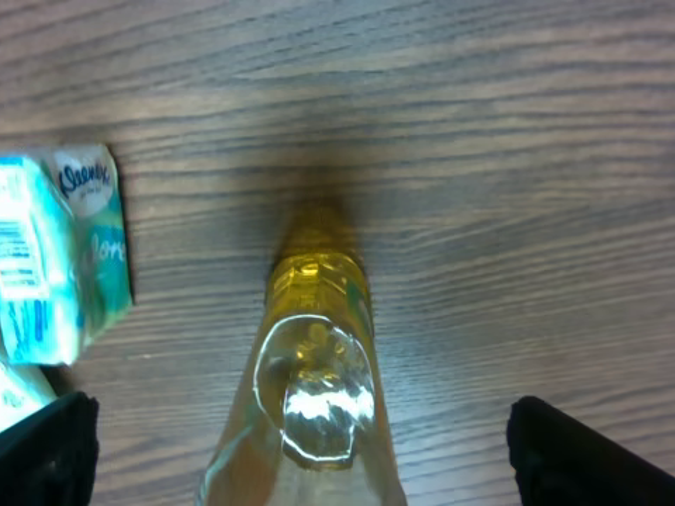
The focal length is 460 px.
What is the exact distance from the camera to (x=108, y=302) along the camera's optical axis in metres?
0.182

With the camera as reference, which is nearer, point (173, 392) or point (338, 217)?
point (338, 217)

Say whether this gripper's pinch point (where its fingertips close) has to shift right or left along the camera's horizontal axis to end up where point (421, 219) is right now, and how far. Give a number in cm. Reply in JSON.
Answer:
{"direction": "right", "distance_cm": 4.0}

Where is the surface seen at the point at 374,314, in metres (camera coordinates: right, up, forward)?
(0.016, -0.027, 0.206)

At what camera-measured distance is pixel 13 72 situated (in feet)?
0.569

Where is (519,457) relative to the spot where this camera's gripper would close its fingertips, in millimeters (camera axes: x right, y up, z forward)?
(39, -3, -9)

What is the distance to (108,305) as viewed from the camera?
182 mm

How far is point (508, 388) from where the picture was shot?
21.9cm

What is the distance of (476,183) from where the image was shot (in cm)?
19.0

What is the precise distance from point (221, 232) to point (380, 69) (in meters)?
0.093

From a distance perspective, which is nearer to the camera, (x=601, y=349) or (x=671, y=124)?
(x=671, y=124)

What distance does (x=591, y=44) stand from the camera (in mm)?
175

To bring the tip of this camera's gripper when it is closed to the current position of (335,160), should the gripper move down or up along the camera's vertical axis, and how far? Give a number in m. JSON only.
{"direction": "up", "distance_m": 0.072}

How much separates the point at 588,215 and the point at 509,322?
2.21 inches

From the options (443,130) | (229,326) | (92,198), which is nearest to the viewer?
(92,198)

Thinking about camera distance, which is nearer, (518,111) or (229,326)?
(518,111)

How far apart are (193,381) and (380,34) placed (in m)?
0.174

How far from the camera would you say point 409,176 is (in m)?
0.188

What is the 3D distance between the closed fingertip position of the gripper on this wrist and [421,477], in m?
0.167

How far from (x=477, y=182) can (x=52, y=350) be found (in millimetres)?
173

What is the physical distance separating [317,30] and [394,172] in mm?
62

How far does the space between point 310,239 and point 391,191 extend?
4.0 cm

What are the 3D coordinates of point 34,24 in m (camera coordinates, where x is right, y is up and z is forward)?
(-0.117, 0.088, 0.169)

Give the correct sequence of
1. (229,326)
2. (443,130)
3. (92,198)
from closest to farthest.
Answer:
(92,198)
(443,130)
(229,326)

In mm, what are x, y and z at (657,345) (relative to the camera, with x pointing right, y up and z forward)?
(145, -42, 213)

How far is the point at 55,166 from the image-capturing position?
146 mm

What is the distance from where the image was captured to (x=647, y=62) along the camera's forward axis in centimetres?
17.7
